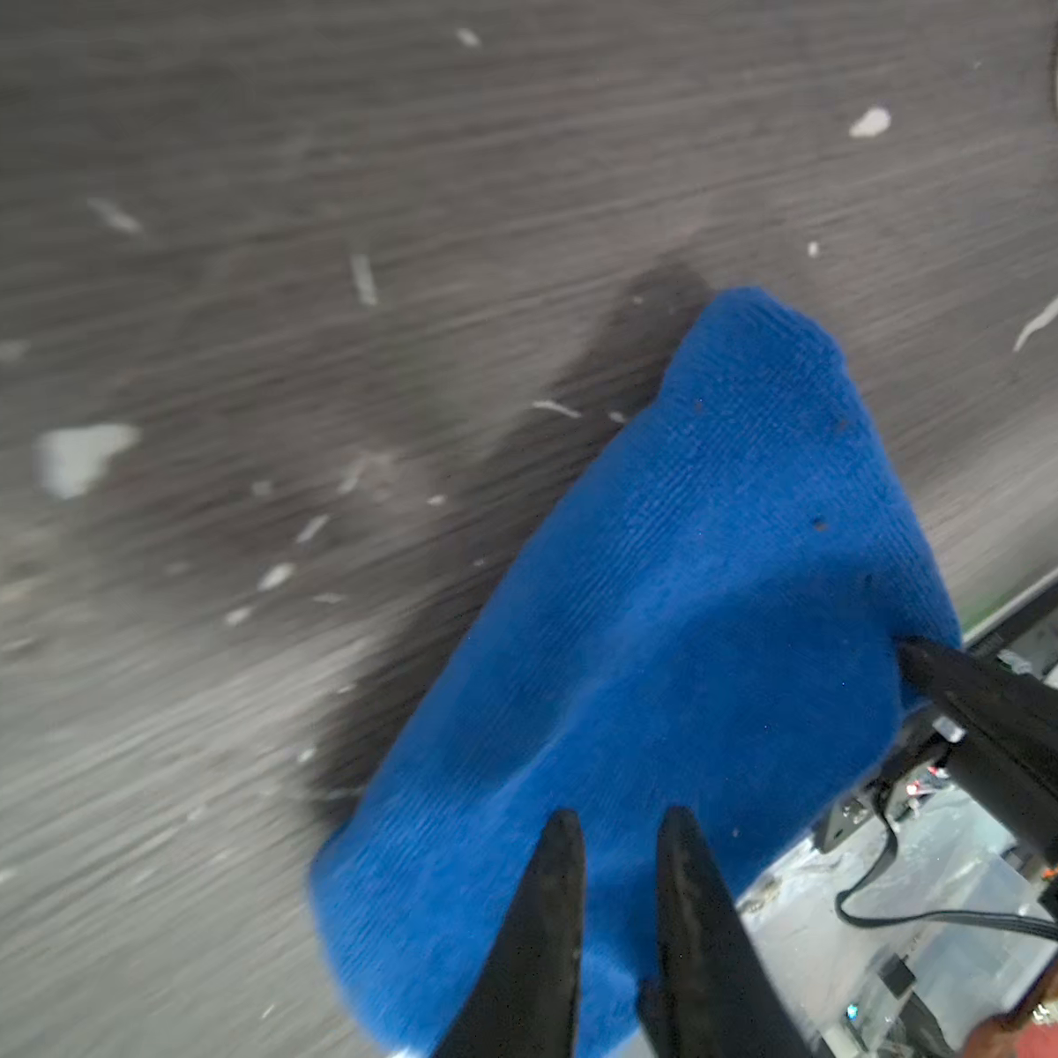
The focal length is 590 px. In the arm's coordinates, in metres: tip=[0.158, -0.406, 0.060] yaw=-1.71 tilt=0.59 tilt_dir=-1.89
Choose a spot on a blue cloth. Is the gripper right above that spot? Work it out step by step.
Blue cloth: at (674, 659)
Where the gripper would land: (547, 753)
Error right in the image ≈ 0.029 m
Error up in the image ≈ 0.007 m
Image right, in the arm's axes = (cos(yaw), sin(yaw)) = (cos(-1.71), sin(-1.71)) = (-0.139, -0.990)
Image up, in the arm's axes = (-sin(yaw), cos(yaw)) = (0.990, -0.139)
Move = error right · image right + error up · image up = 0.029 · (-0.139, -0.990) + 0.007 · (0.990, -0.139) = (0.003, -0.030) m
Goal = tip + move = (0.158, -0.406) + (0.003, -0.030) = (0.161, -0.436) m
Length of the move = √(0.003² + (-0.030)²) = 0.030 m
Lined up (within 0.02 m)? 0.030 ≥ 0.02, so no
